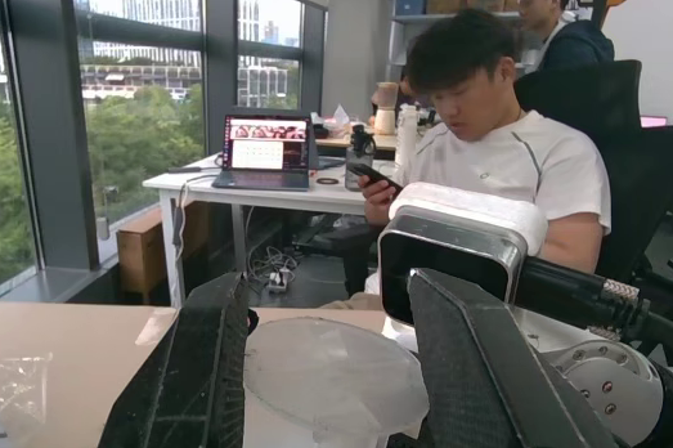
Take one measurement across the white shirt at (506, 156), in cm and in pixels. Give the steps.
Real size ≈ 41.6 cm
Opposite edges: (425, 137), (608, 181)
Size in pixels = √((608 − 425)² + (181 − 137)²) = 188 px
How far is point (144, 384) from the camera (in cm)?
6.7
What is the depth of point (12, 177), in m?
1.421
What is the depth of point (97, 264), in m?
1.575
